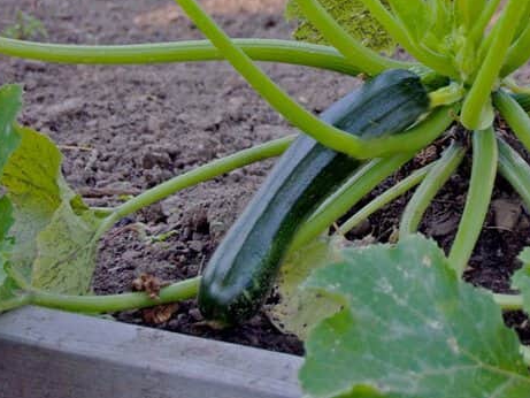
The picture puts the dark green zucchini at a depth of 1.34 m.
